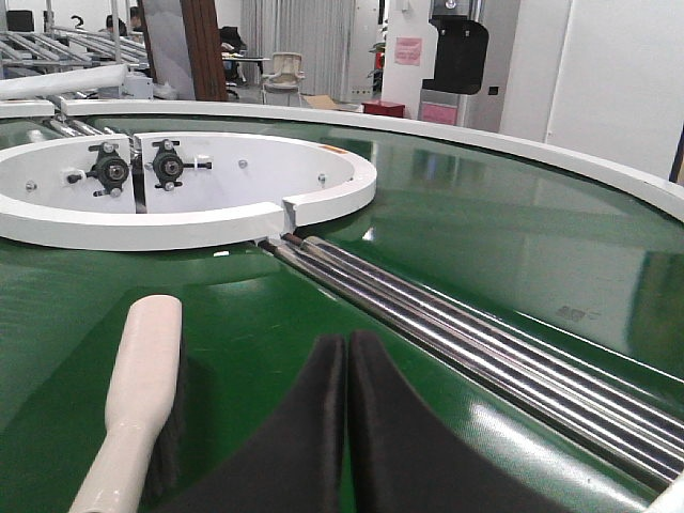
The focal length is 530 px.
* **shift to point the gripper at the broom located at (143, 398):** left 107 mm, then down 114 mm
* **approach-axis distance from the gripper tips to the broom located at (143, 398):** 139 mm
